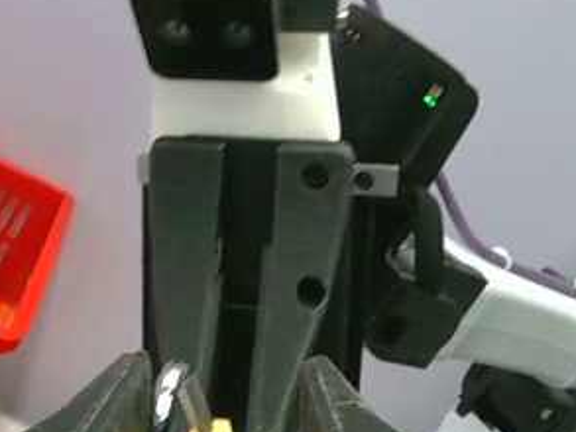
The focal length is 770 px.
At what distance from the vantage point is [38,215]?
30.93 inches

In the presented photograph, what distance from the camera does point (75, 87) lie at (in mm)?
756

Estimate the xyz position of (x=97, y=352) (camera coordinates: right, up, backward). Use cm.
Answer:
(-21.3, -15.2, -84.2)

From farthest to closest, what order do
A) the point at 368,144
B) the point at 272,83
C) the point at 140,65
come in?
1. the point at 140,65
2. the point at 368,144
3. the point at 272,83

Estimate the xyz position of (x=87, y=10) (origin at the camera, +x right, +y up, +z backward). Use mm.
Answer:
(-189, 192, -733)

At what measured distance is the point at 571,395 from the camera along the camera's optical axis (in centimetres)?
52.0

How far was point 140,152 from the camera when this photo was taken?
778mm

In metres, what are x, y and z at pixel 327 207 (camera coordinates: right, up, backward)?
(0.011, 0.002, -0.216)

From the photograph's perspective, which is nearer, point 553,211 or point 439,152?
point 439,152

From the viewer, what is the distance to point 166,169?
0.724ft

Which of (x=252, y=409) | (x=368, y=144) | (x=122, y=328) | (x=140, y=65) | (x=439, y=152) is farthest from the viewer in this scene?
(x=122, y=328)

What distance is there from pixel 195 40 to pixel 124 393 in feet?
0.429

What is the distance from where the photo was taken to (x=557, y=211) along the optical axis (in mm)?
795

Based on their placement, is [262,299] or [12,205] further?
[12,205]

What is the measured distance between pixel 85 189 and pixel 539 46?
1.523ft

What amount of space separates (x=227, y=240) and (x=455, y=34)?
563 mm

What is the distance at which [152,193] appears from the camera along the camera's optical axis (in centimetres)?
22.1

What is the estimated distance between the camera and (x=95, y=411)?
0.359ft

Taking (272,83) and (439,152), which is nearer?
(272,83)

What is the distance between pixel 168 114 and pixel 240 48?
0.032 meters

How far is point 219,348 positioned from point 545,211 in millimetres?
634

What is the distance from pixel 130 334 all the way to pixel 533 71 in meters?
0.494

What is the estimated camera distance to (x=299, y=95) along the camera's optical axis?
0.238 m
